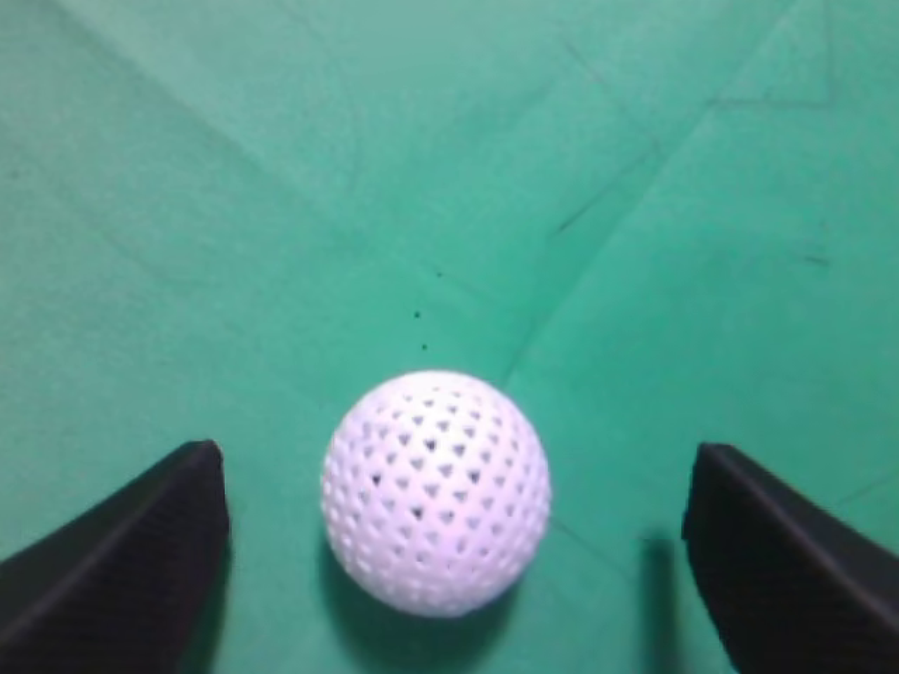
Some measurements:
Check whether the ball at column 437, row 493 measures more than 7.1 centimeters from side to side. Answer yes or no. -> No.
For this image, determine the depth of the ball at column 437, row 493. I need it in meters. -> It's about 0.107 meters away.
